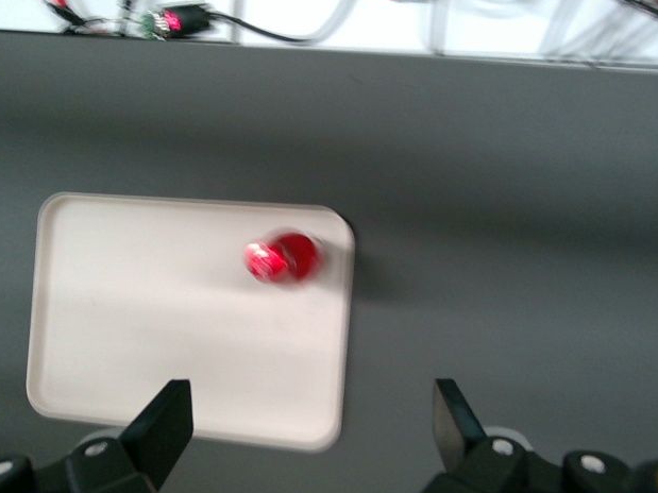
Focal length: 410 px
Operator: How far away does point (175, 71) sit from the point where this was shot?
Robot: Maybe 49.3 centimetres.
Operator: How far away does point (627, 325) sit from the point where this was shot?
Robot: Maybe 44.0 centimetres.
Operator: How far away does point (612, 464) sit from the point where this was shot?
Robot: Maybe 8.4 centimetres.
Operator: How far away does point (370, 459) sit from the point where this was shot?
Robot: Maybe 46.3 centimetres.
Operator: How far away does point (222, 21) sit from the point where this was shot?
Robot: Maybe 49.1 centimetres.
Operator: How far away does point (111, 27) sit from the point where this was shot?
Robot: Maybe 50.4 centimetres.
